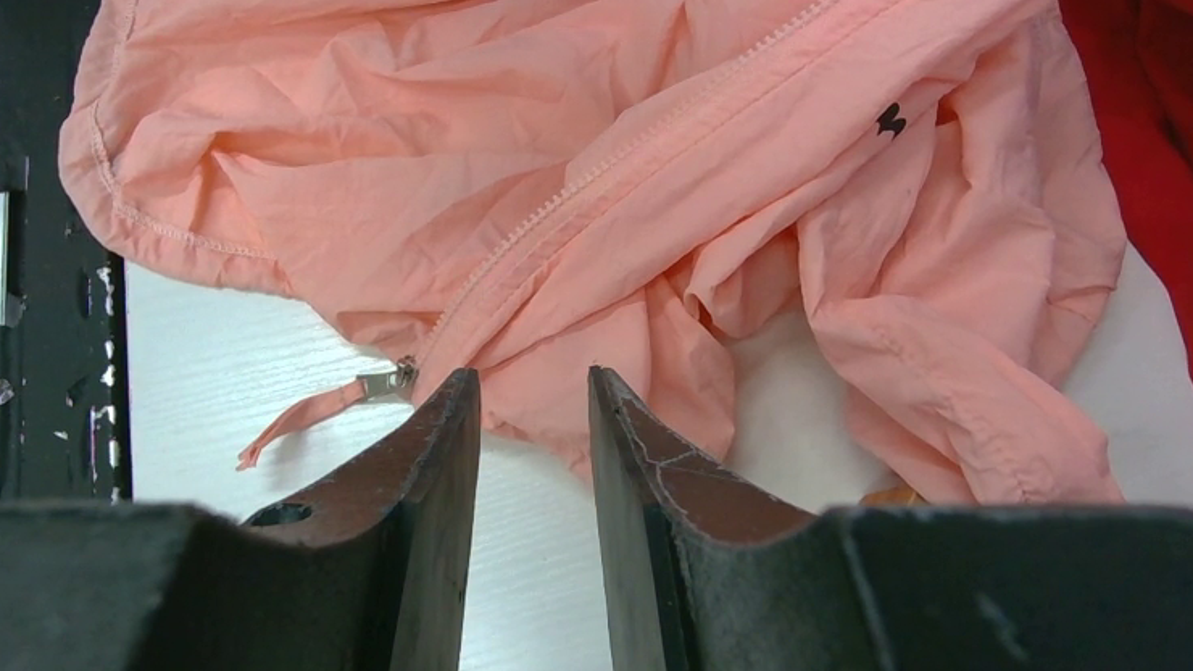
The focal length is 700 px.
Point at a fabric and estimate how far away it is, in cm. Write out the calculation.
Location: (550, 134)
Opposite edges: (79, 207), (1116, 207)
Apparent size = 1116 - 79 = 1037 px
True size: about 45.4 cm
Distance = focal length * true size / apparent size = 700 * 45.4 / 1037 = 30.6 cm
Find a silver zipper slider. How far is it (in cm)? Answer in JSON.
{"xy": [384, 384], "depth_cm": 28.7}
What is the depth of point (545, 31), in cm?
31.6
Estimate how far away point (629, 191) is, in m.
0.243
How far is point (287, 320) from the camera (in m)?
0.303
